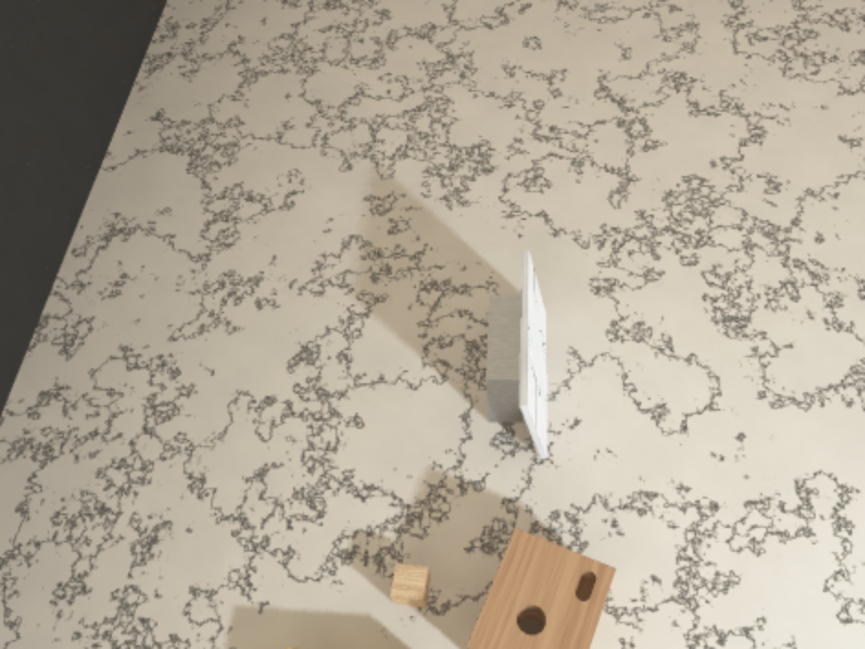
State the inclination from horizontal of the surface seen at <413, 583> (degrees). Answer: 1
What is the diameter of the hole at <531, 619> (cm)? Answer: 2.5
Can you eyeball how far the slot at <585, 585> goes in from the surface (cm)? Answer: 1.9
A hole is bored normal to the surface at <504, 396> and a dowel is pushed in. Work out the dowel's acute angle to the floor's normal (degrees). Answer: 90
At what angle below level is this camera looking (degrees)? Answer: 55
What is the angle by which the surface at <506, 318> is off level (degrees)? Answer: 0
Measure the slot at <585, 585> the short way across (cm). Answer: 1.3
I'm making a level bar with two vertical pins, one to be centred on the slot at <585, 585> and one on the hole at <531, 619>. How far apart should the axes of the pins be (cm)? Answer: 5.4
